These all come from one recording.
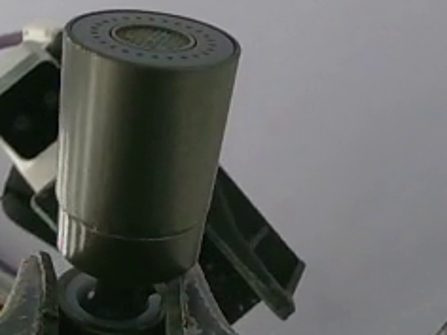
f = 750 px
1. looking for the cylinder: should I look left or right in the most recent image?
Left.
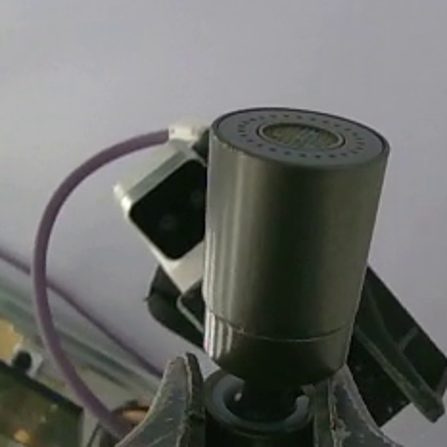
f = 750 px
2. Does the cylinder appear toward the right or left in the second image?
Right.
